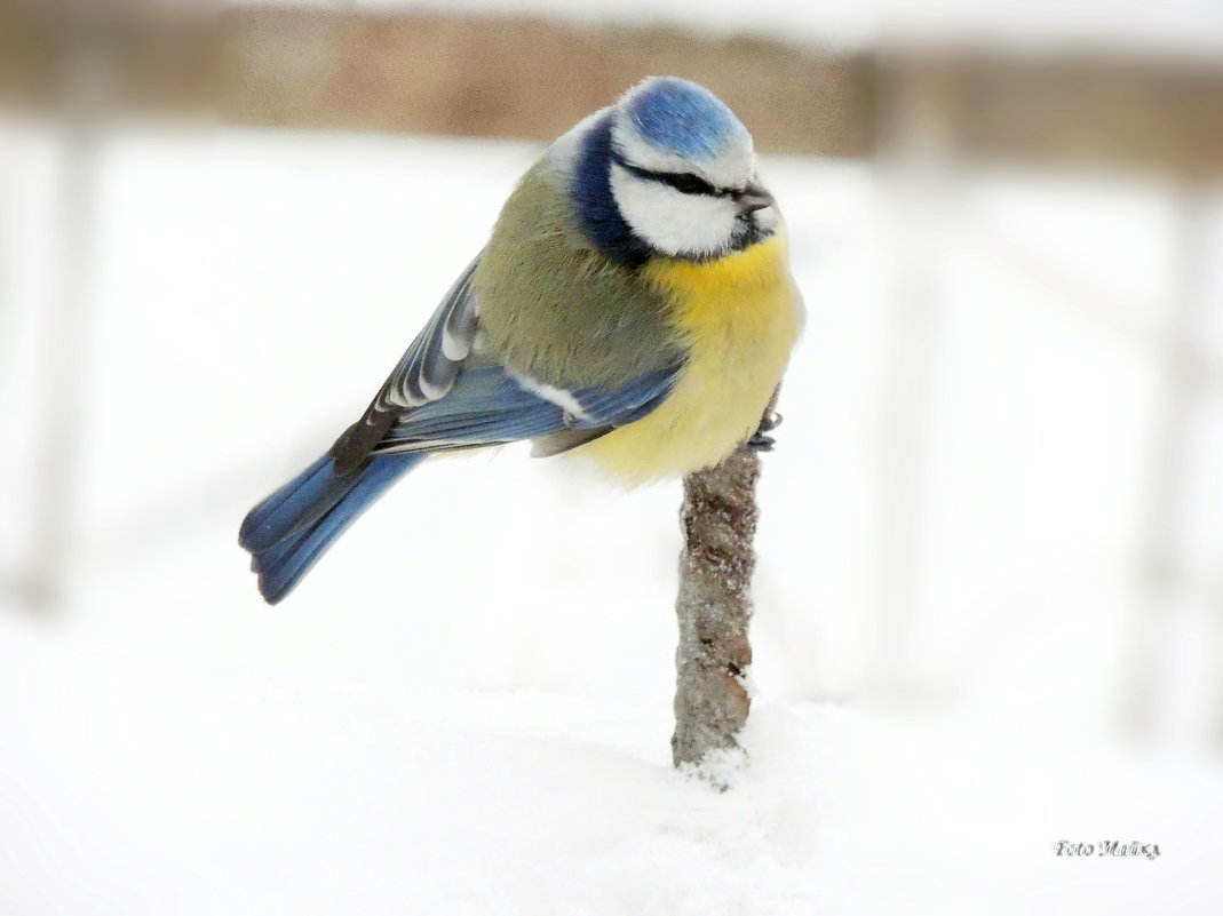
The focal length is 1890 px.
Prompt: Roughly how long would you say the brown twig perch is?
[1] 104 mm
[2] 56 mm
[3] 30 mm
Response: [2]

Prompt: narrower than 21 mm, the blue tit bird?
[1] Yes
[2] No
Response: [2]

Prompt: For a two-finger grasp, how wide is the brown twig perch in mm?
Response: 11 mm

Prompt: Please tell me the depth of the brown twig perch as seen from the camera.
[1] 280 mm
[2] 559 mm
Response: [1]

